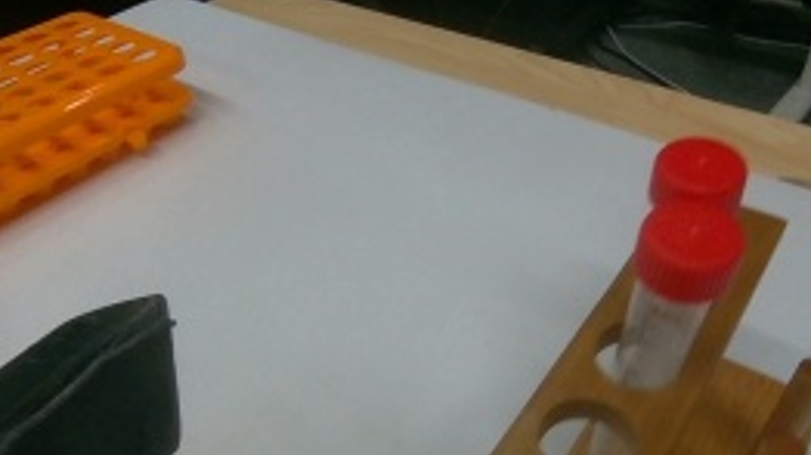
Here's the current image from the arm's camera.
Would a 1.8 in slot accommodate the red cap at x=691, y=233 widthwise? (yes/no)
Yes
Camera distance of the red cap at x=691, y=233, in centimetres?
13.6 cm
